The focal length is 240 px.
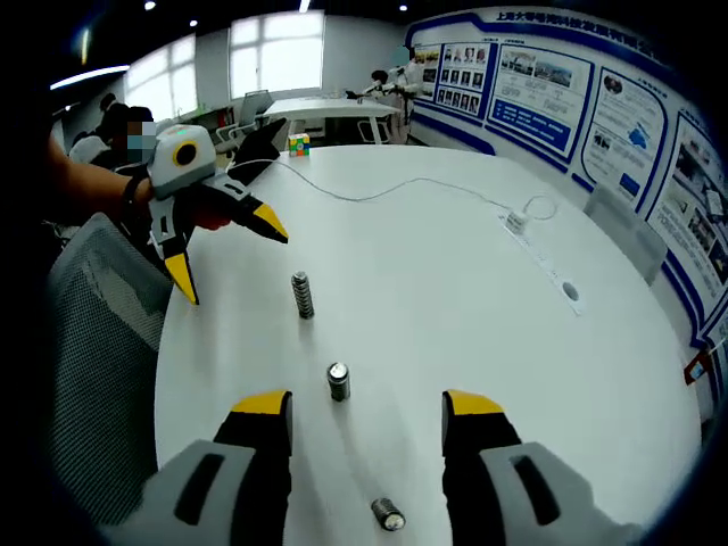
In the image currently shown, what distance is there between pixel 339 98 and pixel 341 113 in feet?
4.24

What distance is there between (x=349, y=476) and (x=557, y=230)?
0.62 metres

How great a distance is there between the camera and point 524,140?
1.64 metres

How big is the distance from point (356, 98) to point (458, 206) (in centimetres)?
291.7

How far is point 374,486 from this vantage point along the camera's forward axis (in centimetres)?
13.6

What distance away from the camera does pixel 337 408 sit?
18.1 centimetres

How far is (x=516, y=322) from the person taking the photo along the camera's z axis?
25.3 centimetres

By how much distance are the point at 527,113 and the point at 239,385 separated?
2658mm

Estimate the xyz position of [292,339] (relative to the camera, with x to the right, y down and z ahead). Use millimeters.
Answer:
(-74, 57, 223)

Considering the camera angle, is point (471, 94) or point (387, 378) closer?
point (387, 378)

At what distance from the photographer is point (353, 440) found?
0.16 meters

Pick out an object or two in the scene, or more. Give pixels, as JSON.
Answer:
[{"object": "mesh chair", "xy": [92, 377]}]

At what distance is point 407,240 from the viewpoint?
13.45 inches

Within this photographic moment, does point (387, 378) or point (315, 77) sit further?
point (315, 77)

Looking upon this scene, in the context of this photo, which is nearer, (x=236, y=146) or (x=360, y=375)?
(x=360, y=375)

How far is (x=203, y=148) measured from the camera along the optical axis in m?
0.17

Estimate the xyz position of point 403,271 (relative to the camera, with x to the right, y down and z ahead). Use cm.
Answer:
(4.4, -1.3, 29.8)

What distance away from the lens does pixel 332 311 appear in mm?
250
